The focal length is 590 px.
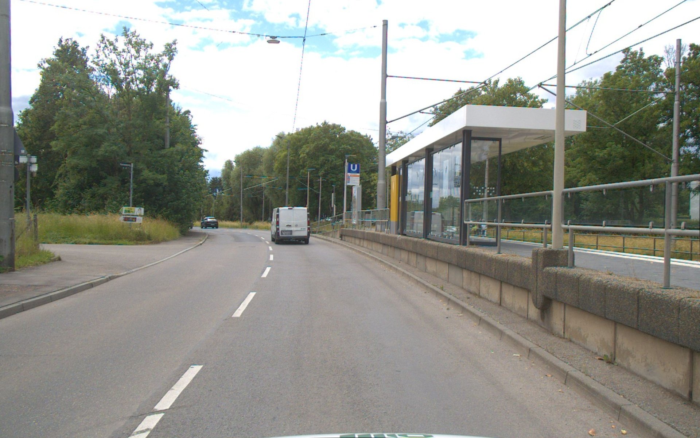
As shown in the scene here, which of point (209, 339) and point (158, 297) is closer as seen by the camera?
point (209, 339)

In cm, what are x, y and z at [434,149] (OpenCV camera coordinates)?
(210, -168, 1574)

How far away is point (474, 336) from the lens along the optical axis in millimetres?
7690

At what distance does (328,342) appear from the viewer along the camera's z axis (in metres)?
7.28

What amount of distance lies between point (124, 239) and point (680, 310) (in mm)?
27567

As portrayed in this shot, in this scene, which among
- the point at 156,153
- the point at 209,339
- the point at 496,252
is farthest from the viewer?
the point at 156,153

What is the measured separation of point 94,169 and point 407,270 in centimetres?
3010

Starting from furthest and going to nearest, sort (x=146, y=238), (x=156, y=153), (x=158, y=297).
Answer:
(x=156, y=153) → (x=146, y=238) → (x=158, y=297)

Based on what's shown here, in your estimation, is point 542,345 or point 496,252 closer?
point 542,345

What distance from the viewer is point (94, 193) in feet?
126

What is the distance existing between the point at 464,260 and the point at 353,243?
1843 centimetres

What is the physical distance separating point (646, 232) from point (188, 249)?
935 inches

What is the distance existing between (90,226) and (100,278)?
16.0 m

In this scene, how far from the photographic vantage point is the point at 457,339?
753 cm

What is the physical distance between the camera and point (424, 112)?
83.6 feet

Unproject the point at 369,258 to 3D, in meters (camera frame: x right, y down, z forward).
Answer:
(0.51, 1.51, 21.52)

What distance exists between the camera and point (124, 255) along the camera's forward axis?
70.0 feet

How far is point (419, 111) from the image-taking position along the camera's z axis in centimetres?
2548

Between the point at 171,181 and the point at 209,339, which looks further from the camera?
the point at 171,181

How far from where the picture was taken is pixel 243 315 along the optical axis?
929 centimetres

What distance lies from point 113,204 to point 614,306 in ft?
115

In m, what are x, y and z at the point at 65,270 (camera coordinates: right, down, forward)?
(-7.41, 1.34, 15.06)

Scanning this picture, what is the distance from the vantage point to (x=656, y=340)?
506cm
